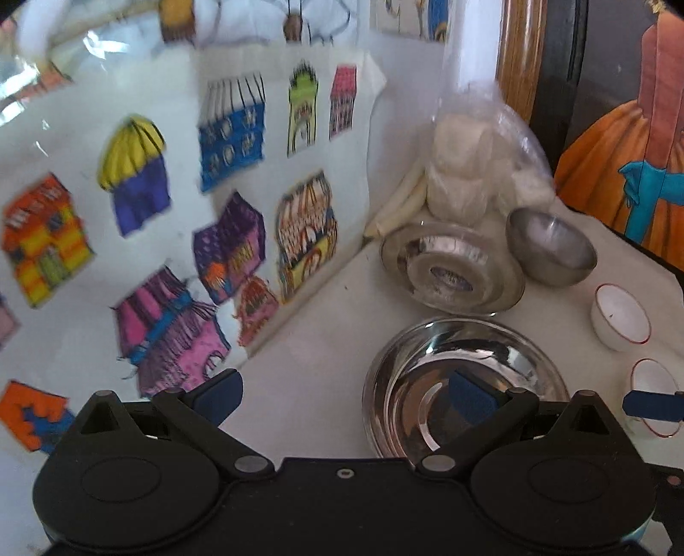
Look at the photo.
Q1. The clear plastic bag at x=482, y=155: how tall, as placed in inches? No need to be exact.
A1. Roughly 7 inches

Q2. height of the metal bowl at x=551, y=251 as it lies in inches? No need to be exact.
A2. Roughly 2 inches

